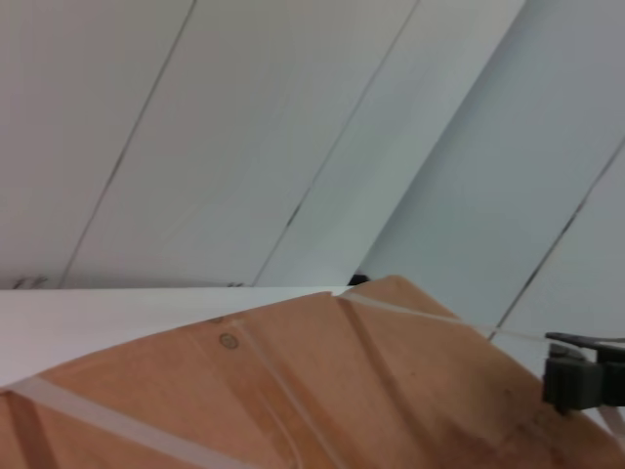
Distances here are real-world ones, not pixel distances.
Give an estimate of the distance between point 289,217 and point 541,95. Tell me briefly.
Close to 0.584 m.
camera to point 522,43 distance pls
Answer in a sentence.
That's 1.228 m.
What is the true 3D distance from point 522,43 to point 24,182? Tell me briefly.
Best guess: 1.001 m.
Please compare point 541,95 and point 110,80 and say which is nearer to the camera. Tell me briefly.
Looks like point 110,80.
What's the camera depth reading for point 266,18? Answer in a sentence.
It's about 0.755 m away.
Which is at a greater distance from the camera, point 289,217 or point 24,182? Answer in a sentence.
Point 289,217 lies farther out.
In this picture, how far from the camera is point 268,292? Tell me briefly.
1.111 m from the camera.
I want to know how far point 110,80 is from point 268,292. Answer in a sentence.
The distance is about 0.548 m.
